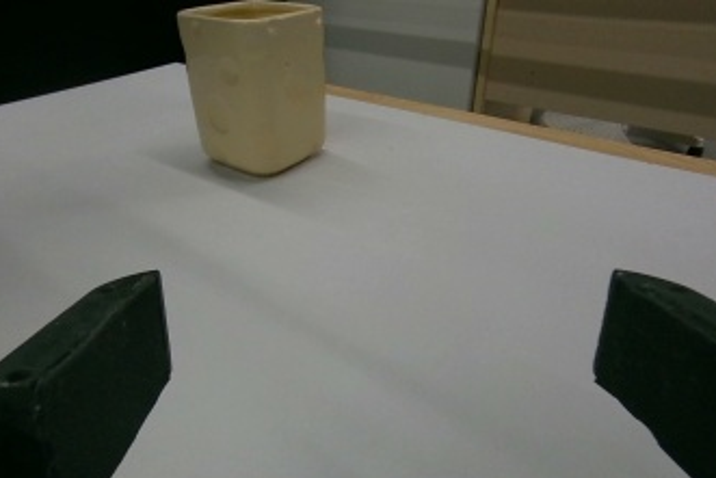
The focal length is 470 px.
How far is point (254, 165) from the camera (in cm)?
34.4
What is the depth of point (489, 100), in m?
1.500
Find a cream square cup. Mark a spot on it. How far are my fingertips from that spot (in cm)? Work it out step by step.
Where the fingertips would meet: at (378, 286), depth ≈ 11.2 cm
Cream square cup: at (252, 40), depth ≈ 29.4 cm
Forward = object depth - fingertip depth = 29.4 - 11.2 = 18.2 cm
Right of the fingertips ≈ -6.4 cm
Down from the fingertips ≈ -14.4 cm
Total distance = √(forward² + right² + down²) = √(18.2² + (-6.4)² + (-14.4)²) = 24.1 cm
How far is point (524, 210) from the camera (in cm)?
30.8
